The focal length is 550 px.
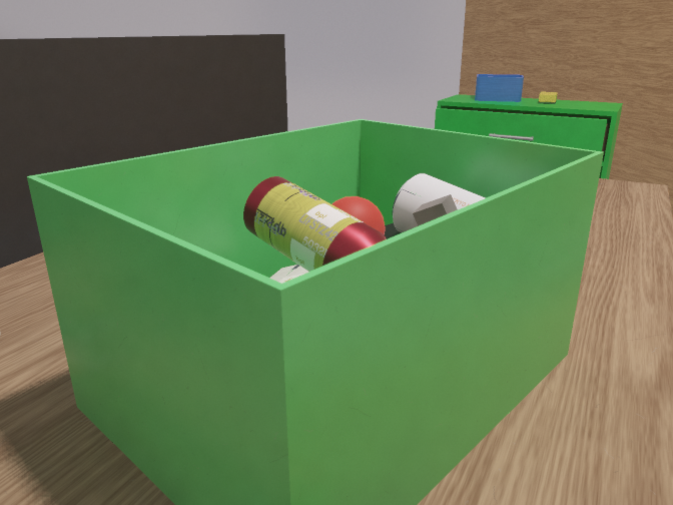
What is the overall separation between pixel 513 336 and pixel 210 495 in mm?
268

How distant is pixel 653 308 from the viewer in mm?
697

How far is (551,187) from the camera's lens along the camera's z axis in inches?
17.53

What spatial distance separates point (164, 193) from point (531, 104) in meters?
1.69

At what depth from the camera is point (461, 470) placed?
443mm

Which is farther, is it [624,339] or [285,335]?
[624,339]

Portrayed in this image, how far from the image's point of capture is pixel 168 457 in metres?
0.40

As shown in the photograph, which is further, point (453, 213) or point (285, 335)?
point (453, 213)

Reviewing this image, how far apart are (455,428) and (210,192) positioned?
323 mm

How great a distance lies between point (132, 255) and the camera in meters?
0.34

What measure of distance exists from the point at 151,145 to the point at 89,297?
83.5 cm

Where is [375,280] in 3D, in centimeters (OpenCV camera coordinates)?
(2.1, 1.5, 29.8)

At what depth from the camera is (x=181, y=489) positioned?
0.40m

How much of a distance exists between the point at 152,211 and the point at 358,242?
224 mm

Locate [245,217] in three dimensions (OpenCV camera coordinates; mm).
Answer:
(-76, -29, 465)

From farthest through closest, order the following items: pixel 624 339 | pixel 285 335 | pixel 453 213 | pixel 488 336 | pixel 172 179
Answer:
pixel 624 339
pixel 172 179
pixel 488 336
pixel 453 213
pixel 285 335

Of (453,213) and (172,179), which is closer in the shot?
(453,213)

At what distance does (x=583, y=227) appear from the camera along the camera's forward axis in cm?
52.9

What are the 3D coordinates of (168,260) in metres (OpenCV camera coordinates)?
(-0.094, 0.004, 0.312)

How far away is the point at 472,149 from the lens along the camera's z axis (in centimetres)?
60.4

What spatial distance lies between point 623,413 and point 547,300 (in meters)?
0.12

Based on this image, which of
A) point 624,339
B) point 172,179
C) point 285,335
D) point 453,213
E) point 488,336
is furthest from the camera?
point 624,339

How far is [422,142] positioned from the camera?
64.6cm
